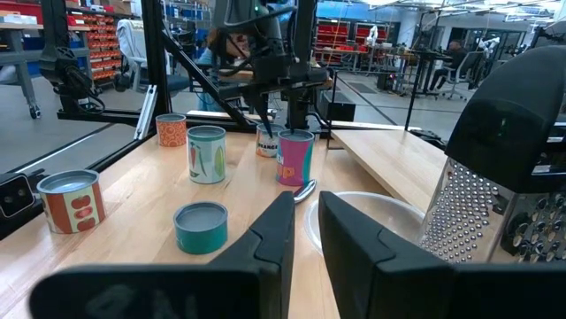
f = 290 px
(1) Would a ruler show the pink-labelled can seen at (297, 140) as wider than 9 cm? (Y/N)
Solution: N
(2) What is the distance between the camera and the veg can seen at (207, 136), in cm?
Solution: 47 cm, roughly.
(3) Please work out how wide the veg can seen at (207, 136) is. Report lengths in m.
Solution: Close to 0.06 m.
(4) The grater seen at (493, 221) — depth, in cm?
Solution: I'd say 17 cm.
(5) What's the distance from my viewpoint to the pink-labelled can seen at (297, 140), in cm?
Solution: About 50 cm.
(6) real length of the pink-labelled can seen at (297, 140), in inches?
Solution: 4 in, roughly.
